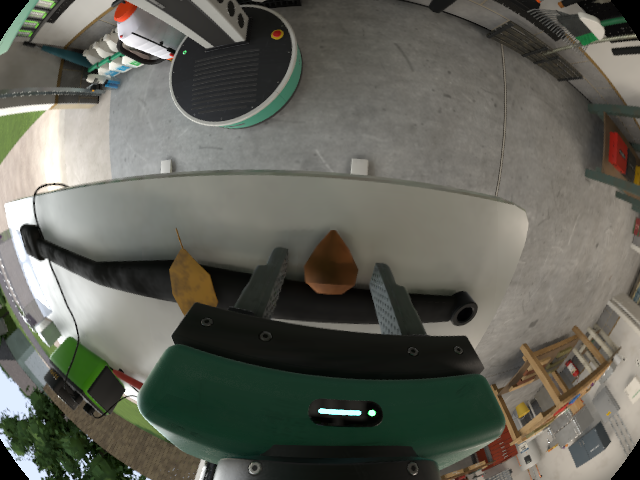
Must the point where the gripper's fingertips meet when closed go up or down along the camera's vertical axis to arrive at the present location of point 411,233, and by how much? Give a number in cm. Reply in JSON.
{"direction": "up", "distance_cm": 2.5}

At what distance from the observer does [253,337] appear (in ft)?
0.214

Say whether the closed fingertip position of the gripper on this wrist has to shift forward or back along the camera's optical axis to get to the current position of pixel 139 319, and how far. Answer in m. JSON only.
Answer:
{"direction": "forward", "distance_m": 0.065}

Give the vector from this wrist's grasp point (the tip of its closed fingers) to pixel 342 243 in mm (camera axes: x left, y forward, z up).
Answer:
(-8, -5, 17)

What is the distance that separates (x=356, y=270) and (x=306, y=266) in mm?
35

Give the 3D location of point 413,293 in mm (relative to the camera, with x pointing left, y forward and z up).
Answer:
(-80, 180, -46)

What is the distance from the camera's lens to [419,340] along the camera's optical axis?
73mm

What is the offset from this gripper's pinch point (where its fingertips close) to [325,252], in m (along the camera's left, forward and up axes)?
(0.004, -0.012, 0.011)

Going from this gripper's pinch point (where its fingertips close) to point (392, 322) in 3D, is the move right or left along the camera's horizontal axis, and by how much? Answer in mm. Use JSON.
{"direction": "right", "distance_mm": 30}

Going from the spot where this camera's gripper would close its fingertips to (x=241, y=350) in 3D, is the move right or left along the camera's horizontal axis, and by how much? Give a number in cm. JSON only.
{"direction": "left", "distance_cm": 3.1}

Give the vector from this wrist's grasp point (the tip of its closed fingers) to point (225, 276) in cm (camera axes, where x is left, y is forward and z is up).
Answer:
(8.3, 0.6, -0.9)

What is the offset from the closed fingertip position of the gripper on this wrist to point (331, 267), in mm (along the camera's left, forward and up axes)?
(0, -19, 2)

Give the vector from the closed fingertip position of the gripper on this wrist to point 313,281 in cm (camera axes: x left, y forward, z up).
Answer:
(1.2, -1.5, -0.8)

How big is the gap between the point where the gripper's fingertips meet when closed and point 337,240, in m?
0.021

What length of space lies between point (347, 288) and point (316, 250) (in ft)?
0.111

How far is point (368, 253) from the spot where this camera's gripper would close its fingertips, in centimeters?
3.4

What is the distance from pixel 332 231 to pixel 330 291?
43 millimetres

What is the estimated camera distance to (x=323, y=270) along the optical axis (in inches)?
5.68

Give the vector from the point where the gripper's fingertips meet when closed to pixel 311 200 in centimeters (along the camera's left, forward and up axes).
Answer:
(1.4, -0.2, 4.8)

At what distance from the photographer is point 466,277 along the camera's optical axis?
181mm
